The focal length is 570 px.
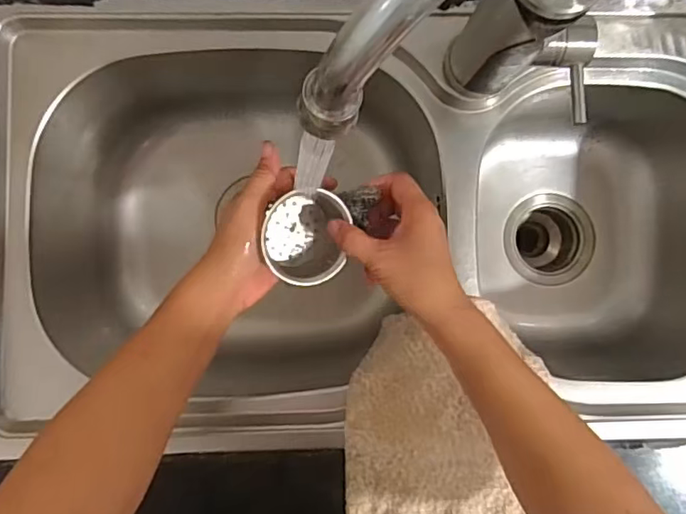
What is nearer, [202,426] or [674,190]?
[202,426]

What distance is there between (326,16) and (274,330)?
14.32 inches

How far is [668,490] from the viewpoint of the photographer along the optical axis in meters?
0.51

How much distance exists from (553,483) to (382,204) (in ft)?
0.79

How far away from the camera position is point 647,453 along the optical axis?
1.673 ft

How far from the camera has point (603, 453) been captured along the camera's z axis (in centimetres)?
38.2

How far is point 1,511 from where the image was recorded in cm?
30.9

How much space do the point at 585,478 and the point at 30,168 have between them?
50.1cm

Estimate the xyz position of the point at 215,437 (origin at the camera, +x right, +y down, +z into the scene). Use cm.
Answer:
(-10.8, 15.2, 49.9)

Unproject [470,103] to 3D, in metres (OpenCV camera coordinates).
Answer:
(0.116, -0.139, 0.501)

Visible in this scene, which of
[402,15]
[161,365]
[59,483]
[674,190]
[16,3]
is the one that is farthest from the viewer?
[674,190]

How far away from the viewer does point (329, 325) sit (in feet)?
2.26

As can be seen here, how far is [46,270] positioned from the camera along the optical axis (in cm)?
53.3

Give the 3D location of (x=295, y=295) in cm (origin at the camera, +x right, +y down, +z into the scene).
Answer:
(-5.7, 4.4, 69.0)

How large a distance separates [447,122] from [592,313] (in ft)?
1.09

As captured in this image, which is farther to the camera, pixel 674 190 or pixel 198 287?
pixel 674 190

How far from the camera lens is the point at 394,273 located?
1.385 ft

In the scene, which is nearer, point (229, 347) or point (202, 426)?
point (202, 426)

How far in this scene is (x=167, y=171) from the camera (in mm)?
666

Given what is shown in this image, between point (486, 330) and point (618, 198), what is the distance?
0.35m

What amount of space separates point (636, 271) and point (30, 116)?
646mm

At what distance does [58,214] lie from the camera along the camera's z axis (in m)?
0.56

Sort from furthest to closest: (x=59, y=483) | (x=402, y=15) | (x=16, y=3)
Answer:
(x=16, y=3), (x=59, y=483), (x=402, y=15)
